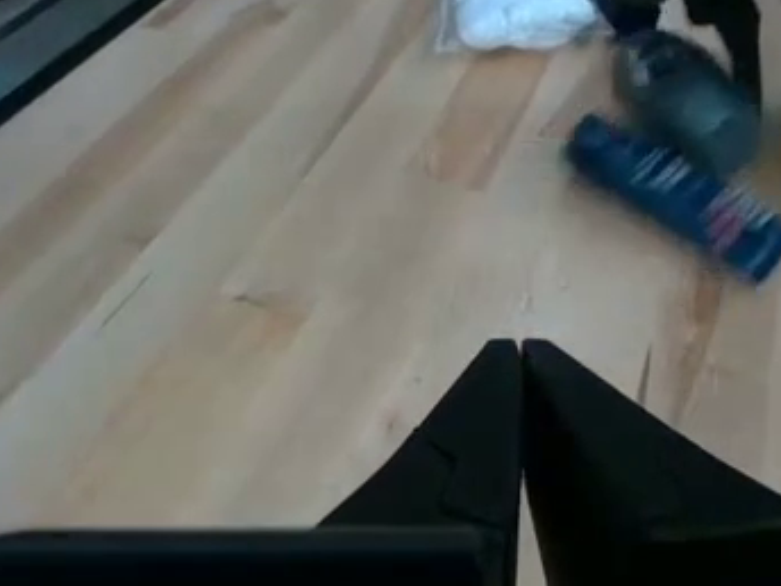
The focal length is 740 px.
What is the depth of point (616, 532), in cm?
6.4
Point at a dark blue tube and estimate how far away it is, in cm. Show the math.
Position in the image: (704, 210)
Endpoints: (575, 127), (779, 256)
Size in the image = sqrt((779 - 575)^2 + (256 - 127)^2) = 241 px
Physical size: about 10.6 cm
Depth = focal length * physical size / size in the image = 740 * 10.6 / 241 = 32.5 cm
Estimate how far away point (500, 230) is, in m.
0.33
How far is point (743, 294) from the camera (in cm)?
29.3
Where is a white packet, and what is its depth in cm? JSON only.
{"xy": [514, 7], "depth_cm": 42.2}
